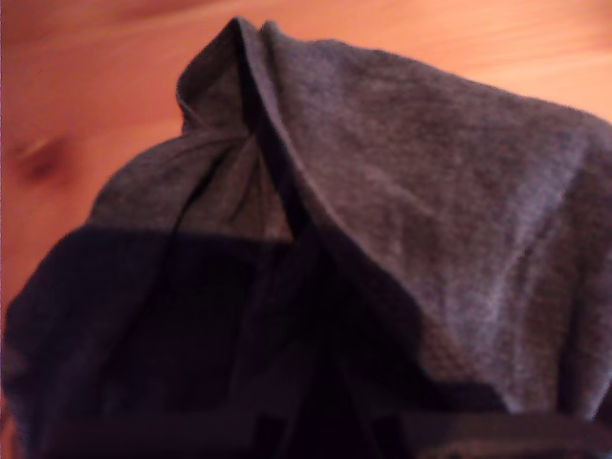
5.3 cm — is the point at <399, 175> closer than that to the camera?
no
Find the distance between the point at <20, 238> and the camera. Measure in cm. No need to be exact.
16 cm
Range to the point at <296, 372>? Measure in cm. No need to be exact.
9 cm
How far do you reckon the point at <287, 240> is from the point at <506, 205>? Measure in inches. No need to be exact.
2 in
